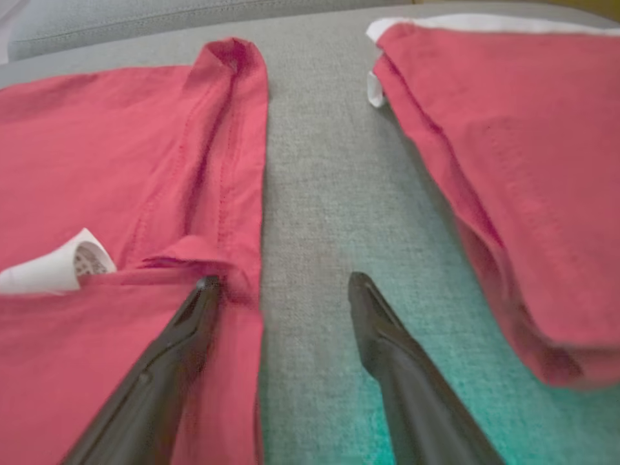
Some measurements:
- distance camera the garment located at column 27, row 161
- 14.2 centimeters
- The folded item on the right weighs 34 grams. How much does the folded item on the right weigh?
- 34 grams
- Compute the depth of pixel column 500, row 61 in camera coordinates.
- 12.3 centimeters
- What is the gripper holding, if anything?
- Nothing; its jaws are open
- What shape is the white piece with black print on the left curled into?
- Tube
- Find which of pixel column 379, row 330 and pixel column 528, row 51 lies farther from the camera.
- pixel column 528, row 51
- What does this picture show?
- Two dark gripper fingers reach over a grey surface with folded red fabric on the left and right and some white pieces tucked by it.
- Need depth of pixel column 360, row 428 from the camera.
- 8.2 centimeters
